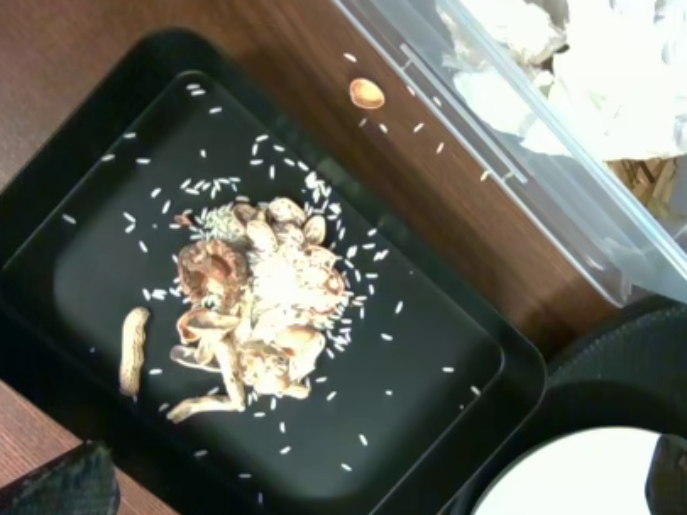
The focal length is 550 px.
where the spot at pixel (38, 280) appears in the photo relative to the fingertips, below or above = above
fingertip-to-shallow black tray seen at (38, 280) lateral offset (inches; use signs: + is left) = 7.4
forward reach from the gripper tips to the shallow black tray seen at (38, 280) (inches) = 7.6
